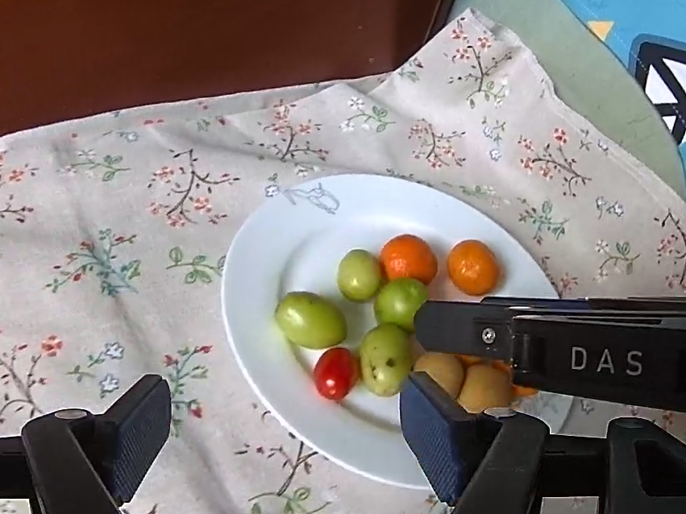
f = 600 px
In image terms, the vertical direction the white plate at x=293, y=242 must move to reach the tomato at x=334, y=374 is down.
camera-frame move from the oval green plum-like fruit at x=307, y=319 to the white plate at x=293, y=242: 0.6 centimeters left, 3.6 centimeters up and 5.7 centimeters forward
